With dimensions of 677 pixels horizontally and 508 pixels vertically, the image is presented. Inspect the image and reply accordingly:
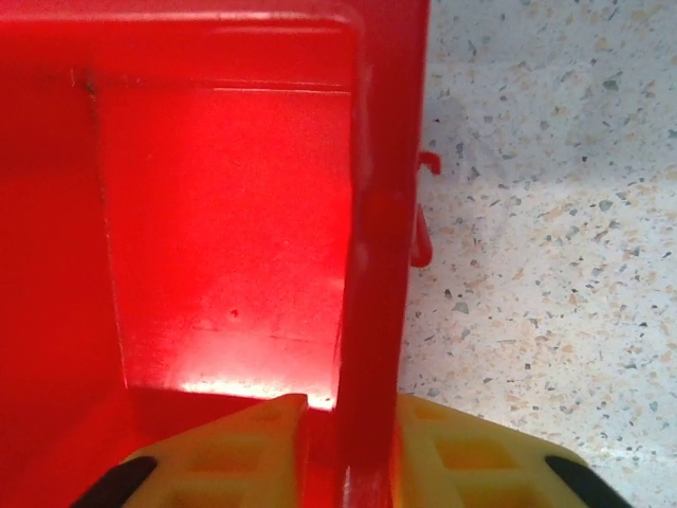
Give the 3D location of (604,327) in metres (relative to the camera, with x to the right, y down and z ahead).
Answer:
(0.089, 0.023, 0.138)

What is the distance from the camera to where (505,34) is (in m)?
0.121

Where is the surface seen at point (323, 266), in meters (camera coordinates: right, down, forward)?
(-0.006, 0.003, 0.143)

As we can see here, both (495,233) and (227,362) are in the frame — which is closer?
(495,233)

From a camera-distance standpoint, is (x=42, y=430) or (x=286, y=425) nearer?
(x=286, y=425)

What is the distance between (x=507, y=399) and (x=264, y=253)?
0.103 meters

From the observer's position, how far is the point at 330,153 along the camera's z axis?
133 mm

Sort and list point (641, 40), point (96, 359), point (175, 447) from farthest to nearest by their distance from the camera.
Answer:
point (96, 359) > point (641, 40) > point (175, 447)

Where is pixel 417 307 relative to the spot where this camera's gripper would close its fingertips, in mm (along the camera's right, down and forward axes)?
(26, -17, 55)

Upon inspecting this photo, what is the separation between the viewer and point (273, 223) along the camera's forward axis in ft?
0.465

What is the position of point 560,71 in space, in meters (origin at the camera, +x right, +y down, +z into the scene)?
(0.065, -0.055, 0.121)

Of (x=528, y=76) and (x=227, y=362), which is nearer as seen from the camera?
(x=528, y=76)

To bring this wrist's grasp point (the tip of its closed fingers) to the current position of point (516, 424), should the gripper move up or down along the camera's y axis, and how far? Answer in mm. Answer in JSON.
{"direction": "down", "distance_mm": 27}

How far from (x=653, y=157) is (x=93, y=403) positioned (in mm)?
206

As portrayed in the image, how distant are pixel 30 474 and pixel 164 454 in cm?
10.3

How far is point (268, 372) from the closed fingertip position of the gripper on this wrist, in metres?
0.072

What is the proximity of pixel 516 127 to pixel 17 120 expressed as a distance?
0.147 meters

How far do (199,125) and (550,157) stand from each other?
11.2cm

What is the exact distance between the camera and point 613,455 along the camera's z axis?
0.150 m

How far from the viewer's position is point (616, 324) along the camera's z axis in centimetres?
13.7

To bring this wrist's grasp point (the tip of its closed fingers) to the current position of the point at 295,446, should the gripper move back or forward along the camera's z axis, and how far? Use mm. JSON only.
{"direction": "back", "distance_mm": 23}

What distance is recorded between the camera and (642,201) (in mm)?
126

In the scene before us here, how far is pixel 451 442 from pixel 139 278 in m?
0.130

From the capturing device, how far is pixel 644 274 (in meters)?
0.132

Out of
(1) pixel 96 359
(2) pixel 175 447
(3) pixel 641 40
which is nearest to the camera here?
(2) pixel 175 447

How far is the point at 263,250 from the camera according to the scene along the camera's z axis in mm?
145

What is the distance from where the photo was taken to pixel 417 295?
5.76 inches
